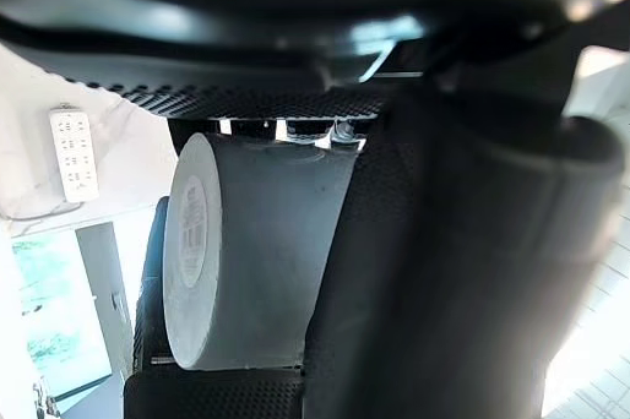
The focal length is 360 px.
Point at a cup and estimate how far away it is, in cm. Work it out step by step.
Pixel: (233, 264)
Edge pixels: (244, 367), (265, 143)
Apparent span = sqrt((265 - 244)^2 + (367 - 143)^2) = 225 px
True span: about 5.2 cm
Depth = focal length * true span / apparent span = 360 * 5.2 / 225 = 8.3 cm
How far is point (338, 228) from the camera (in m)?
0.062
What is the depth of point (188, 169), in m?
0.099
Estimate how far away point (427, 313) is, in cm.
4.8
